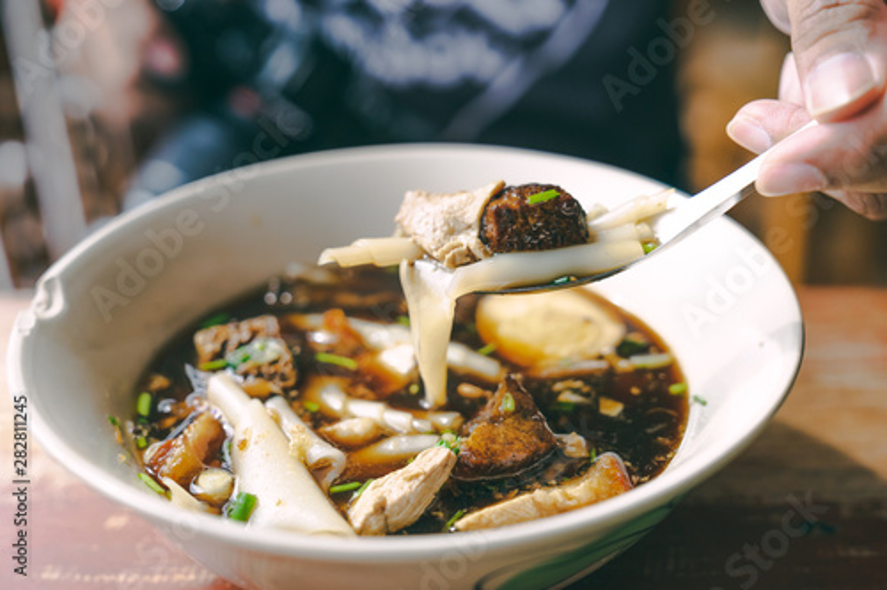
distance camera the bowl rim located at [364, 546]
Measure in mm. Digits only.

247

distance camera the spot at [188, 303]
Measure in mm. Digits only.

389

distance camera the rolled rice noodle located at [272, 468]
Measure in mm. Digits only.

309

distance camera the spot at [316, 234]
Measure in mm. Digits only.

413

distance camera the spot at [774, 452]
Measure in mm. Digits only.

338

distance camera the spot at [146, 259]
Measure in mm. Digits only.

368

